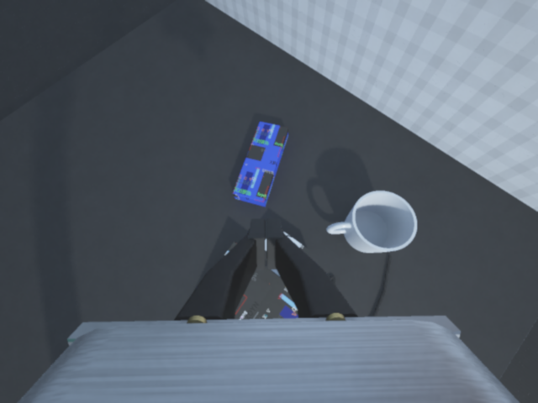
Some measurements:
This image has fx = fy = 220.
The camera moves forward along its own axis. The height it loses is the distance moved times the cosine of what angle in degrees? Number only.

19

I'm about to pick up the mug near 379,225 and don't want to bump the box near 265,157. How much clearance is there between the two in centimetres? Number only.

12.7

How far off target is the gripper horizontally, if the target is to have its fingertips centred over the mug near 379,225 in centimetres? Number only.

17.5

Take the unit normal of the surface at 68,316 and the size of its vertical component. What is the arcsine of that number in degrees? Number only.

90

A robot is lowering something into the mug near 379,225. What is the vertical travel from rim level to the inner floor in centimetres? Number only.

8.1

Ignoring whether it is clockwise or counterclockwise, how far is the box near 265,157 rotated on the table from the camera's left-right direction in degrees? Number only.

73

